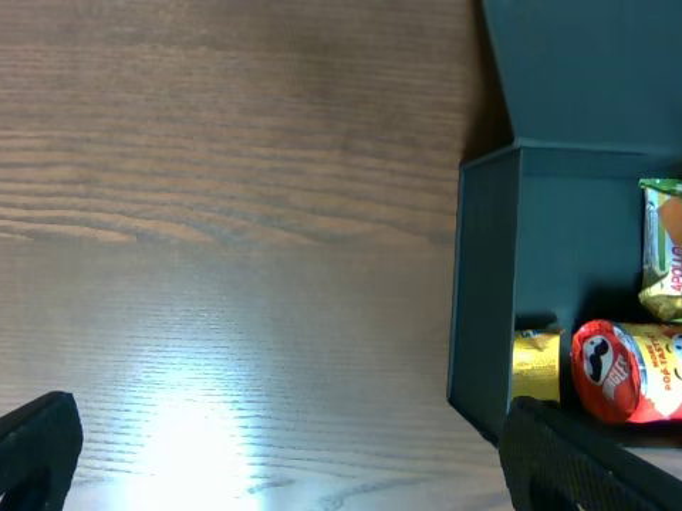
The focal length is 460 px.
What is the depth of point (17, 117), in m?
0.336
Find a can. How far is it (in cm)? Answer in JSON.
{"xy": [652, 376], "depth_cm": 28.5}
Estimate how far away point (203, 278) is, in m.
0.345
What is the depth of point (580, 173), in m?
0.338
